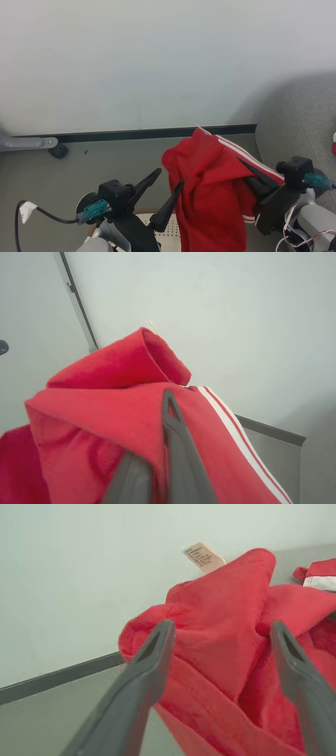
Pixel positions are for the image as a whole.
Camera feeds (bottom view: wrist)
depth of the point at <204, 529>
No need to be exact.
Maybe 61 cm.
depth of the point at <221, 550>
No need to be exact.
Maybe 68 cm.
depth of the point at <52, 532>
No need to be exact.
Maybe 48 cm.
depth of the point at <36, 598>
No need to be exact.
Maybe 55 cm.
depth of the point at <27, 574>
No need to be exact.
Maybe 51 cm.
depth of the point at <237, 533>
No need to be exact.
Maybe 67 cm.
